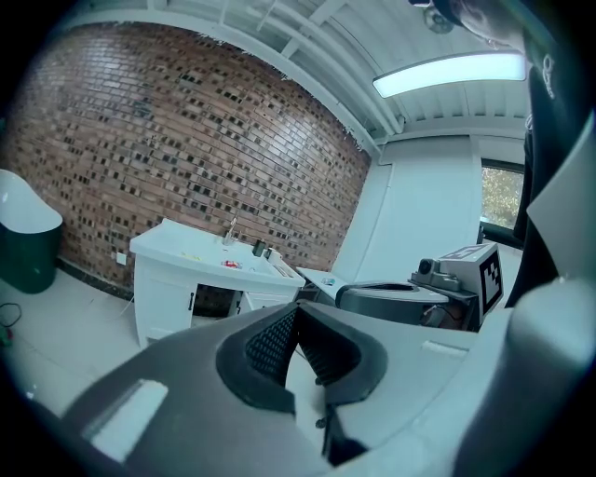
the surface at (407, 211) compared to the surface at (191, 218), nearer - The surface at (191, 218)
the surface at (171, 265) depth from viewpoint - 0.53 m
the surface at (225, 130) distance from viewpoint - 0.84 m
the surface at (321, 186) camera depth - 1.45 m
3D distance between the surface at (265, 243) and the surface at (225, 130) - 1.00 m
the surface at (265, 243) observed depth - 1.28 m
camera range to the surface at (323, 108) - 1.21 m
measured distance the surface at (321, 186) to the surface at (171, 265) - 1.43 m
